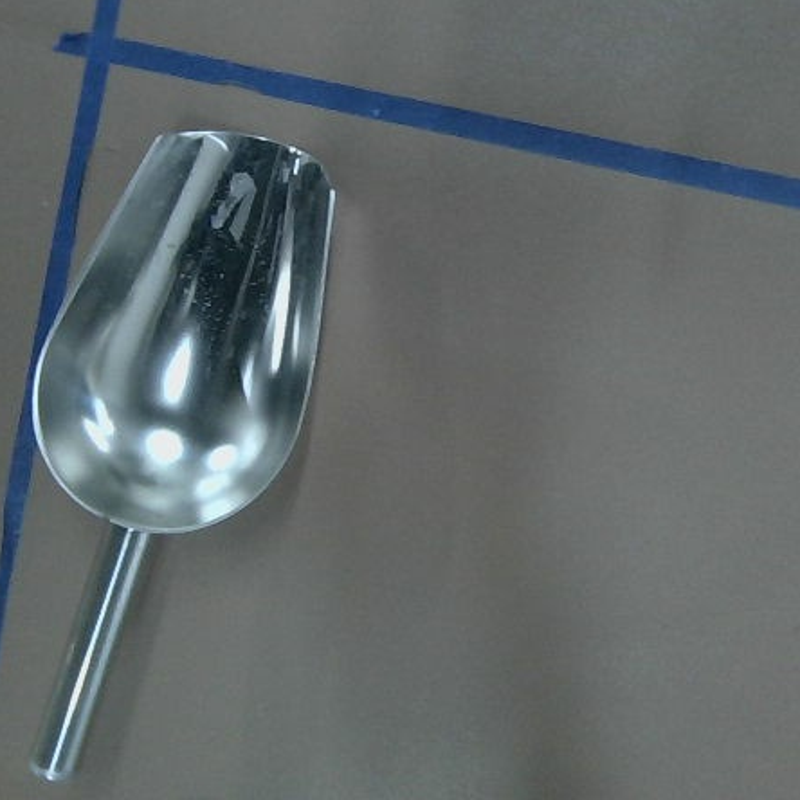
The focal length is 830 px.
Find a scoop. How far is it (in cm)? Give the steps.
Position in the image: (172, 381)
Opposite edges: (35, 395), (249, 502)
Size in pixels = √((249 - 35)² + (502 - 395)²) = 239 px
Actual size ≈ 8.6 cm
Distance from the camera = focal length · actual size / size in pixels = 830 · 8.6 / 239 = 29.9 cm
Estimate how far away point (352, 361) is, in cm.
32.4
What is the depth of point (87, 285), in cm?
30.8
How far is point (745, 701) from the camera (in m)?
0.313
